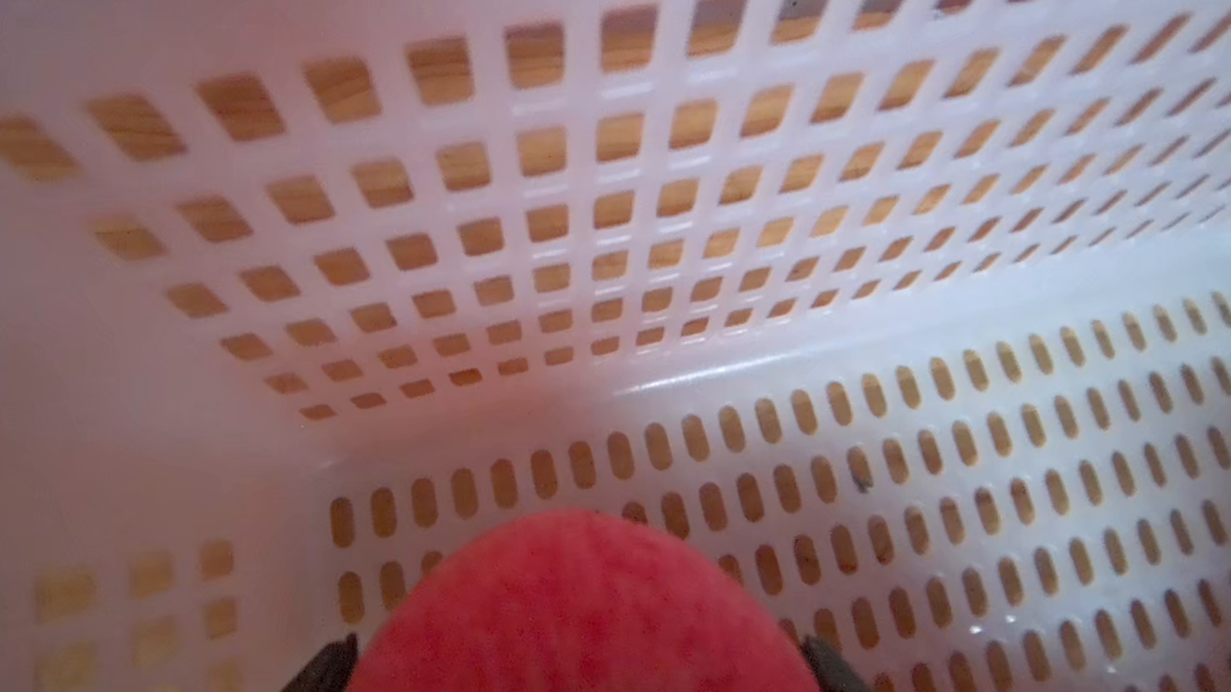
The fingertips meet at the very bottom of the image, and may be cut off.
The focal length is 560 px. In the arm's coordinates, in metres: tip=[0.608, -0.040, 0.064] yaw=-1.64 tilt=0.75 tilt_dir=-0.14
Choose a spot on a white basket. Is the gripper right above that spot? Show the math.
White basket: at (969, 376)
Where the gripper would land: (568, 629)
Gap right in the image ≈ 0.104 m
Gap up in the image ≈ 0.055 m
Image right, in the arm's axes = (cos(yaw), sin(yaw)) = (cos(-1.64), sin(-1.64)) = (-0.069, -0.998)
Image up, in the arm's axes = (-sin(yaw), cos(yaw)) = (0.998, -0.069)
Move = gap right * image right + gap up * image up = 0.104 * (-0.069, -0.998) + 0.055 * (0.998, -0.069) = (0.048, -0.108) m
Target = tip + move = (0.608, -0.040) + (0.048, -0.108) = (0.656, -0.148) m
Length of the move = sqrt(0.048^2 + (-0.108)^2) = 0.118 m
Lined up (within 0.02 m)? 0.118 >= 0.02, so no
